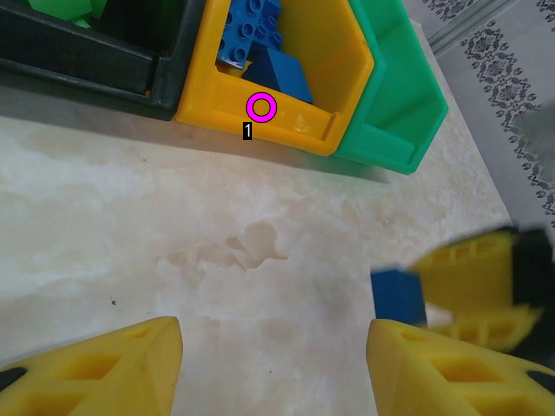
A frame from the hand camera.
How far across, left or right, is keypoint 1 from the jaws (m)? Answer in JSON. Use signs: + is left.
{"left_m": 0.008}
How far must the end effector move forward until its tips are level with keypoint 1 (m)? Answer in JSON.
{"estimate_m": 0.129}
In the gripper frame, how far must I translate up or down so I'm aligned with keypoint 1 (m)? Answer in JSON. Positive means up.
{"up_m": 0.040}
